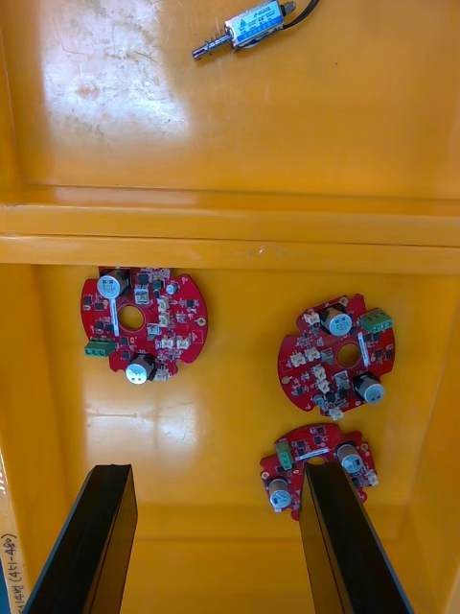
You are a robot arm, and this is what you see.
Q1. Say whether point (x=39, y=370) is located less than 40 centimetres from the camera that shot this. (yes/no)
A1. Yes.

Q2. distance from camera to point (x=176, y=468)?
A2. Approximately 31.6 centimetres.

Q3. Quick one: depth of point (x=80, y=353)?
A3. Approximately 28.0 centimetres.

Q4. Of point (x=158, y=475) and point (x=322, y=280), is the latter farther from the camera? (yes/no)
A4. No.

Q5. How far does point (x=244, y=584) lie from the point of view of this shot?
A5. Approximately 31.0 centimetres.

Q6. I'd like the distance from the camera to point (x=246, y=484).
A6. Approximately 32.2 centimetres.

